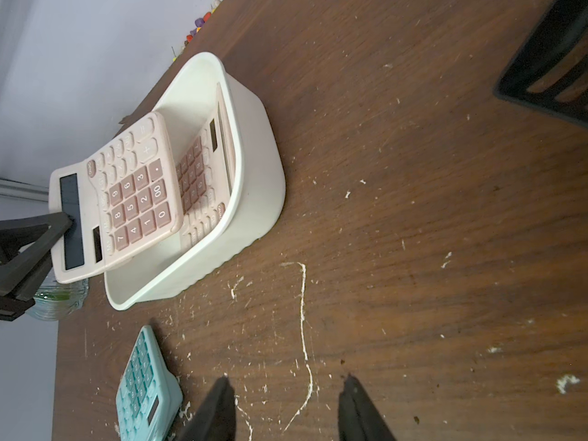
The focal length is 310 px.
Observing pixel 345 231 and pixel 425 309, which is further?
pixel 345 231

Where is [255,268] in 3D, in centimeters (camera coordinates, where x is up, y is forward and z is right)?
(-4.0, 27.9, -3.5)

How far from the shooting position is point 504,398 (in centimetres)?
15.7

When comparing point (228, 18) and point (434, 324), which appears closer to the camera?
point (434, 324)

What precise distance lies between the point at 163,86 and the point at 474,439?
505 mm

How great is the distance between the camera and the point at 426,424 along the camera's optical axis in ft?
0.58

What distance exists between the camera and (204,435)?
71 mm

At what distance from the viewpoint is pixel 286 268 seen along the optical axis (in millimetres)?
257

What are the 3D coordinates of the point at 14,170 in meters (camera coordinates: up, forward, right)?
(0.101, 0.651, -0.611)

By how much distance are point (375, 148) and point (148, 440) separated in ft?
1.08

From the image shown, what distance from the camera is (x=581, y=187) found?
14.9 centimetres

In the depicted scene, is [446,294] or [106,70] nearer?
[446,294]

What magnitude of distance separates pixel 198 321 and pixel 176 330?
46mm

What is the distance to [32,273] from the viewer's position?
274 millimetres

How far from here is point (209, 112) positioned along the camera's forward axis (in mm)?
304

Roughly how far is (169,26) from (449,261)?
45.6 cm

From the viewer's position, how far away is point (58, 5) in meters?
0.38

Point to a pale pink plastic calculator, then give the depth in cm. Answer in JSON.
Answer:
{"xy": [127, 193], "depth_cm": 26.9}
